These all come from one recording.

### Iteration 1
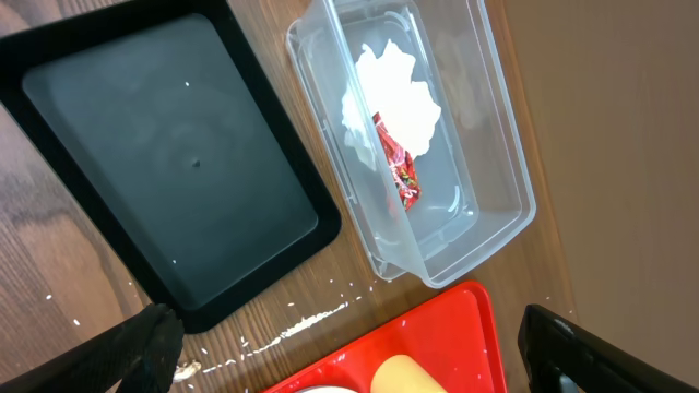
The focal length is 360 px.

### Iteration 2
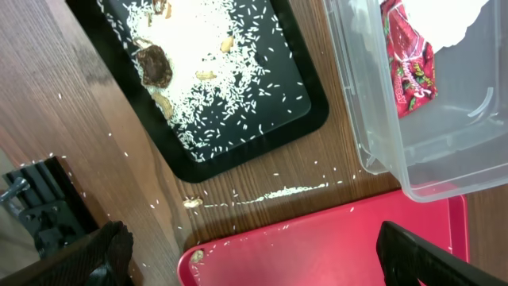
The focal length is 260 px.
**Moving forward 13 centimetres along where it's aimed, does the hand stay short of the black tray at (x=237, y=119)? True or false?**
true

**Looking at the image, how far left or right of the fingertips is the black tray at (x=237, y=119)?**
1.9 centimetres to the left

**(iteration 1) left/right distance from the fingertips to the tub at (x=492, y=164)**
18.1 centimetres to the right

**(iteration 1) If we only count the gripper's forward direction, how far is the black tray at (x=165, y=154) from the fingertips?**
24.3 centimetres

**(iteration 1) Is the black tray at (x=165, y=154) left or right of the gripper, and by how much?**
17.2 centimetres to the left

